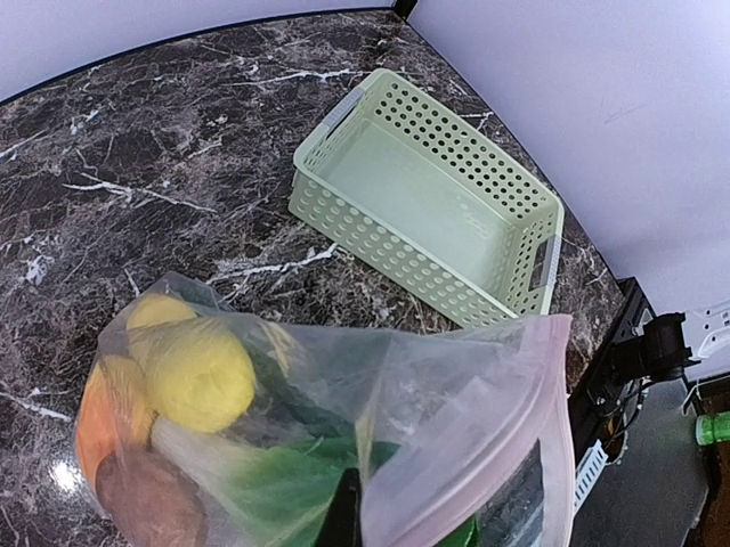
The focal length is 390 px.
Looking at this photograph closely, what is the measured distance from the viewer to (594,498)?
0.408 meters

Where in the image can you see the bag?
[456, 376]

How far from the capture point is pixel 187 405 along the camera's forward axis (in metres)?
0.212

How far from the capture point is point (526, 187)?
1.525 feet

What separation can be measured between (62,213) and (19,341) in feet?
0.428

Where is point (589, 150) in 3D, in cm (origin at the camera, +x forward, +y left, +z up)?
(59.0, -41.7, 22.2)

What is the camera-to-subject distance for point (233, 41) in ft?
1.538

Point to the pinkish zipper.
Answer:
(518,438)

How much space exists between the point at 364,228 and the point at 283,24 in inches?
15.87

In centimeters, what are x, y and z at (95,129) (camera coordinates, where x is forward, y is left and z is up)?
(34.9, 29.0, 16.3)

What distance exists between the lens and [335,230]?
1.269ft

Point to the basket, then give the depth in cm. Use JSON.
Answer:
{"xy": [376, 228], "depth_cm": 34.8}

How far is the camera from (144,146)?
14.37 inches

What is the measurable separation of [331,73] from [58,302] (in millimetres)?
452

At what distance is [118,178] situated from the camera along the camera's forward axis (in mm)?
342

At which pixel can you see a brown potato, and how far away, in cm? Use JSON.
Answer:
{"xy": [148, 501], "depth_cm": 19.2}

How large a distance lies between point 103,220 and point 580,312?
2.043ft

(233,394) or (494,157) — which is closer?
(233,394)

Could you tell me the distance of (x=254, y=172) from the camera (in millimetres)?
403

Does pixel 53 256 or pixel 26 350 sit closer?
pixel 26 350

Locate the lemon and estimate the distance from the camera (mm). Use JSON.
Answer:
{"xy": [200, 370], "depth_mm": 218}

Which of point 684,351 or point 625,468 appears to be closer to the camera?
point 684,351
